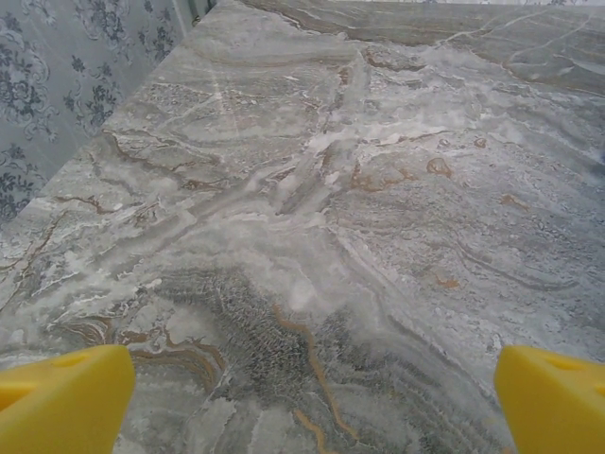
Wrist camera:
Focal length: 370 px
Prompt: How far into the scene is the marbled counter at x=331, y=236, counting from the camera?
Response: 0.188 m

Prompt: Of pixel x=143, y=68 and pixel x=561, y=262, which sits deeper in the scene?
Response: Pixel x=143, y=68

Prompt: Range to pixel x=144, y=265?
Response: 0.187 m

Prompt: Given pixel x=80, y=219 and pixel x=364, y=29, return the one closer to the camera.
Response: Pixel x=80, y=219

Prompt: What's the distance from my viewpoint to pixel x=238, y=211?
Response: 0.204 m

